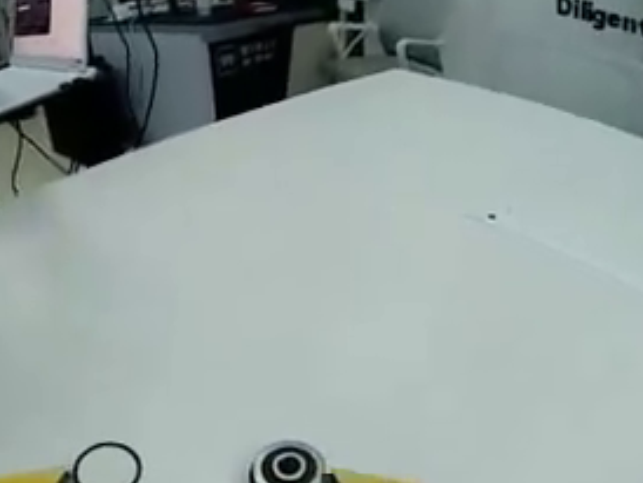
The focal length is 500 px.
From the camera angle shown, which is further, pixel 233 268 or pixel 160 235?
pixel 160 235

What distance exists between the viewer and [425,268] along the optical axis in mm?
468

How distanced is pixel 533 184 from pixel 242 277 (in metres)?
0.435

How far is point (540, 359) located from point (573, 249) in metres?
0.195

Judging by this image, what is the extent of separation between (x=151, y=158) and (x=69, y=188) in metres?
0.134

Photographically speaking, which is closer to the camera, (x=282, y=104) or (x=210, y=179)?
(x=210, y=179)

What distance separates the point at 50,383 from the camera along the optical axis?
315mm

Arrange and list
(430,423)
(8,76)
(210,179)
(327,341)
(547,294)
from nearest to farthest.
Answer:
(430,423)
(327,341)
(547,294)
(210,179)
(8,76)

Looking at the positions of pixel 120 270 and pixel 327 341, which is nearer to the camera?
pixel 327 341

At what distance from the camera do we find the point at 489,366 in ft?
1.186

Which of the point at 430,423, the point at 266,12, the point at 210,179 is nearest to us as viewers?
the point at 430,423

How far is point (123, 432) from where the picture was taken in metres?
0.289

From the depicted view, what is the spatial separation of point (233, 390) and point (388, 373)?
0.369ft

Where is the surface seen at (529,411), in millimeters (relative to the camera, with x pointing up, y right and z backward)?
(-118, 156, -323)

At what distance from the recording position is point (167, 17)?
225.1cm

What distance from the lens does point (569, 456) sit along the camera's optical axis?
0.289 metres

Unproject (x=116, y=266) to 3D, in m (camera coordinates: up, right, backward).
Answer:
(-0.024, -0.196, -0.447)

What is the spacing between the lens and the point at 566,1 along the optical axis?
209.1cm

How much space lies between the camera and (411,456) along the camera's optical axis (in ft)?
0.960

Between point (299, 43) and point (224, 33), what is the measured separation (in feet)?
1.512

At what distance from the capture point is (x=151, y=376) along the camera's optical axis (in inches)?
13.15

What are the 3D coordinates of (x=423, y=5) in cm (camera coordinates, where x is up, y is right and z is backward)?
(112.5, 55.7, -221.4)

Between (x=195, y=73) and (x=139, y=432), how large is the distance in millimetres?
2135
